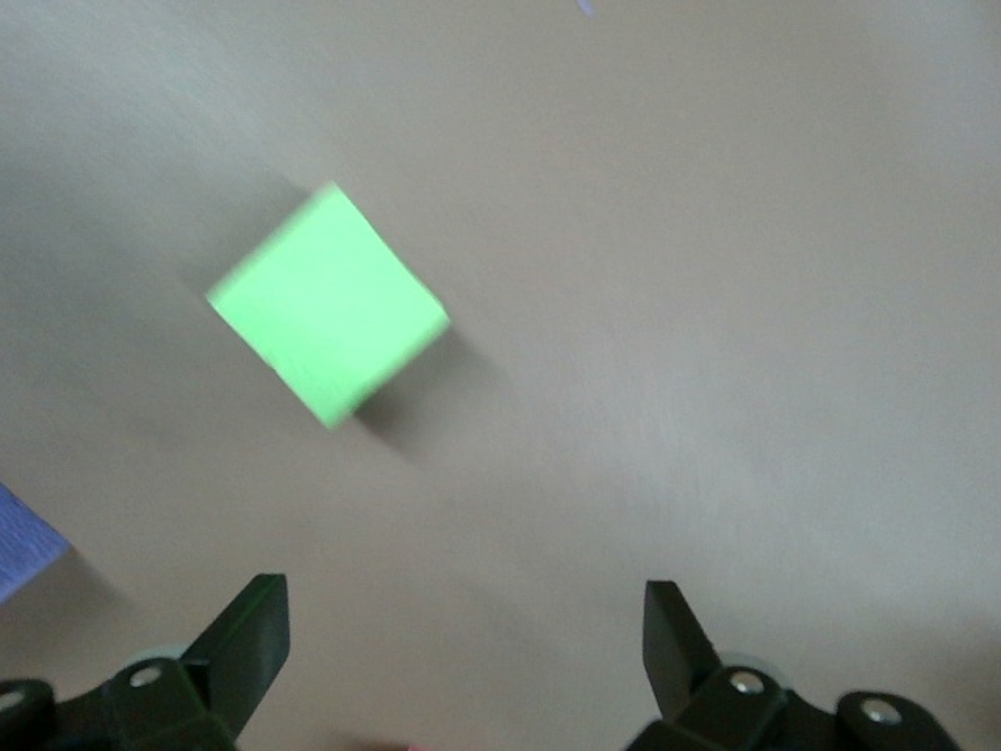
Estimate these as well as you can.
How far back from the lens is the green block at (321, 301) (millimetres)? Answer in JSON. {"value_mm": 210}
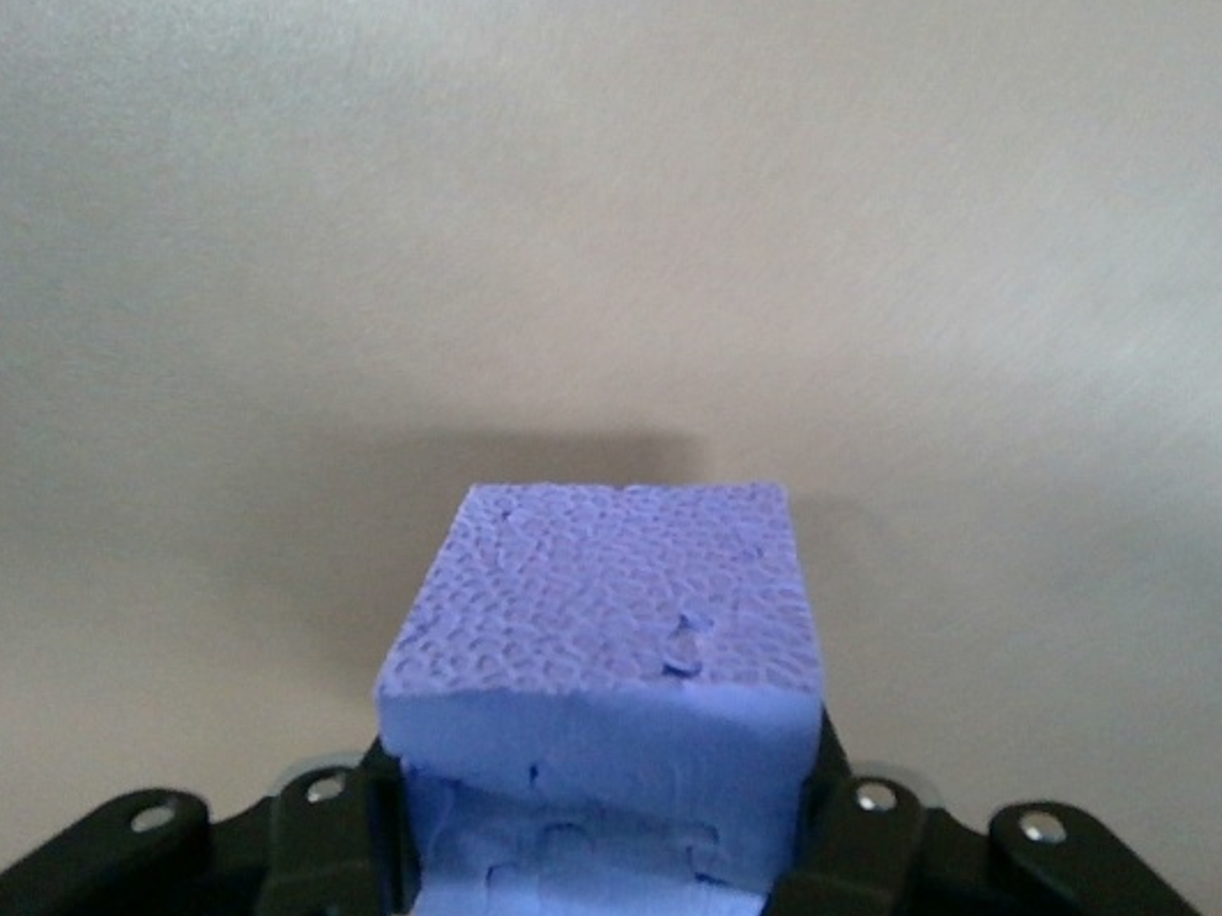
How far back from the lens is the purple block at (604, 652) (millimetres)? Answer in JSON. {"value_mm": 117}
